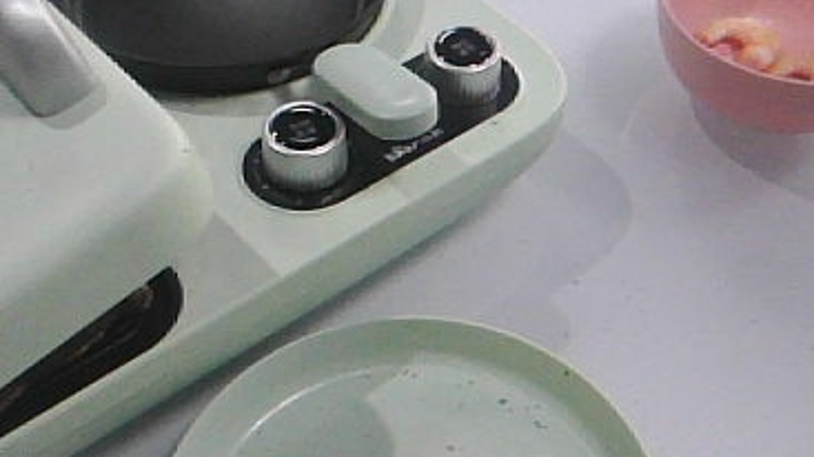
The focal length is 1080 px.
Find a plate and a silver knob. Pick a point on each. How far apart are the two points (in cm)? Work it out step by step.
Plate: at (449, 398), depth ~ 44.1 cm
Silver knob: at (307, 138), depth ~ 42.6 cm
Gap across the image ~ 11.7 cm
Depth gap = 44.1 - 42.6 = 1.5 cm
Total distance = sqrt(gap across the image**2 + depth gap**2) = sqrt(11.7**2 + 1.5**2) = 11.8 cm
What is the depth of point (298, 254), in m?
0.415
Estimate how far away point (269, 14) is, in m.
0.517
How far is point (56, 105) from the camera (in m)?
0.355
